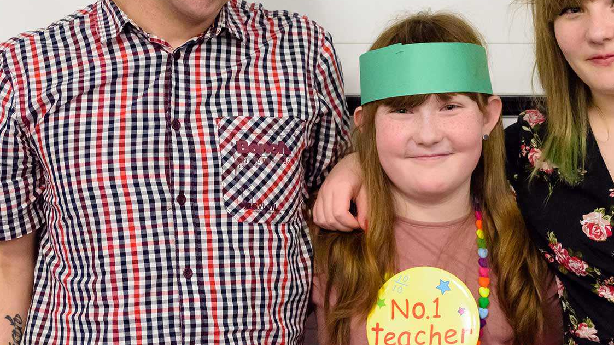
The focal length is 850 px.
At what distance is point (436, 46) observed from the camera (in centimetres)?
138

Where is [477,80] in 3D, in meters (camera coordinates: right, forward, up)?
(0.29, 1.42, 0.16)

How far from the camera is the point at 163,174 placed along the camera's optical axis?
140cm

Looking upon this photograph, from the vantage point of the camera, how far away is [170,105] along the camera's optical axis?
1.41 m

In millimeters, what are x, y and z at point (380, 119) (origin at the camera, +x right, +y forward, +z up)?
(126, 1439, 91)

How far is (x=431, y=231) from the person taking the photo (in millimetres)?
1484

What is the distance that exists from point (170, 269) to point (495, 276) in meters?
0.56

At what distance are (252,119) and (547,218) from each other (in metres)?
0.53

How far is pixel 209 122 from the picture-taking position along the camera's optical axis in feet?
4.64

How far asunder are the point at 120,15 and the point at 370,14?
61cm

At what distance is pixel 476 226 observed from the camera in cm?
149

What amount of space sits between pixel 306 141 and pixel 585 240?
501 mm

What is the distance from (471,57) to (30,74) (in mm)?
725

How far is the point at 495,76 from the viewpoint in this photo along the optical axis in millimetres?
1853

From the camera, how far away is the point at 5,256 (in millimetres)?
1502

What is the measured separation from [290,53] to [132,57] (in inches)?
10.6

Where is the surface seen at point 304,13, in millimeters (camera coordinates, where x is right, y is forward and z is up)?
(-4, 1832, 344)

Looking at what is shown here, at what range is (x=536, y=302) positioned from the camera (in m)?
1.49
